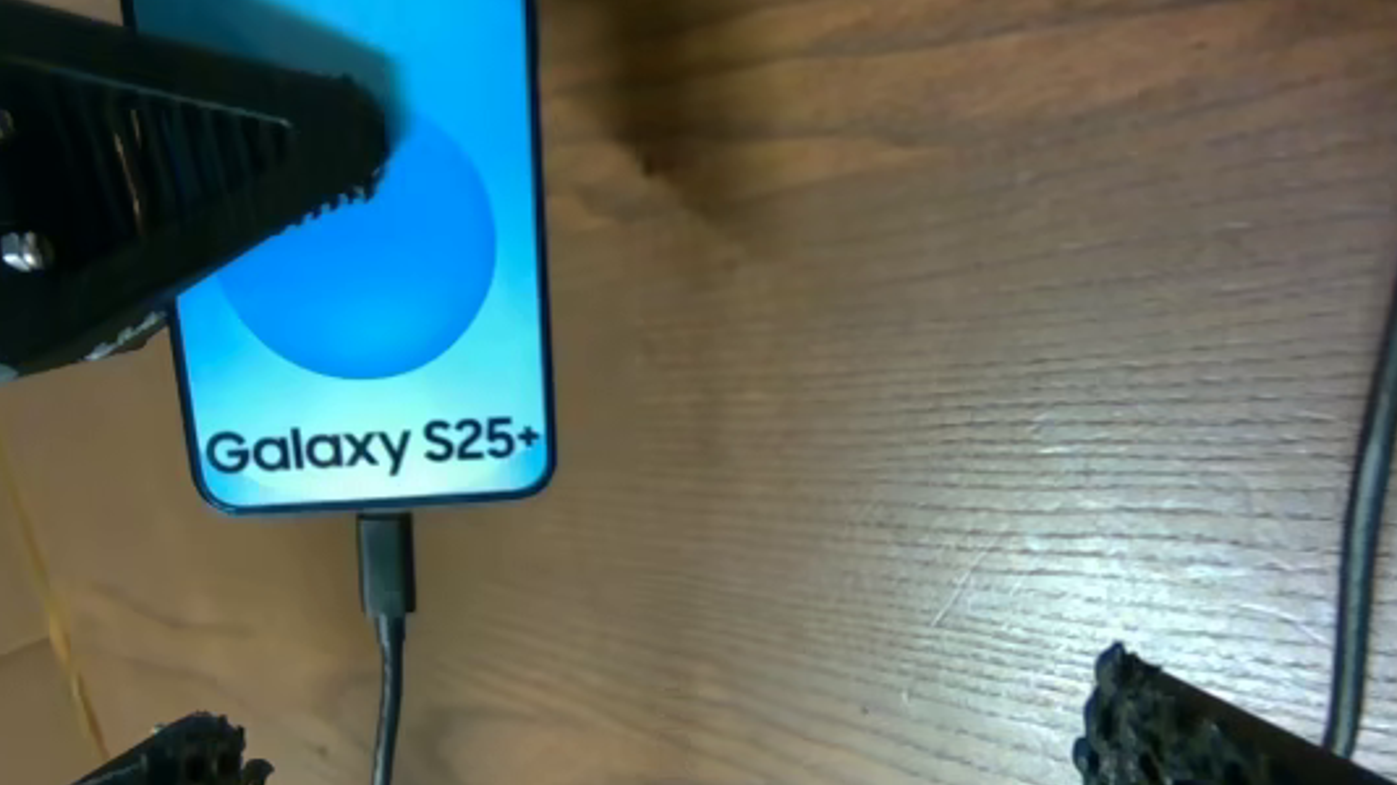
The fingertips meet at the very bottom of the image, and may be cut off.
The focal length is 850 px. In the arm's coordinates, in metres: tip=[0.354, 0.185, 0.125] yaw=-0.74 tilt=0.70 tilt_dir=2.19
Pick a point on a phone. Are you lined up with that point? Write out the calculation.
Phone: pixel (359, 336)
Where the gripper would land, going straight down: (1006, 473)
Error right in the image ≈ -0.098 m
Error up in the image ≈ 0.033 m
Image right, in the arm's axes = (cos(yaw), sin(yaw)) = (cos(-0.74), sin(-0.74)) = (0.738, -0.674)
Image up, in the arm's axes = (-sin(yaw), cos(yaw)) = (0.674, 0.738)
Move = error right × image right + error up × image up = -0.098 × (0.738, -0.674) + 0.033 × (0.674, 0.738) = (-0.050, 0.090) m
Goal = tip + move = (0.354, 0.185) + (-0.050, 0.090) = (0.304, 0.275) m
Distance to move = √((-0.050)² + 0.090²) = 0.103 m
Lined up (within 0.02 m)? 0.103 ≥ 0.02, so no
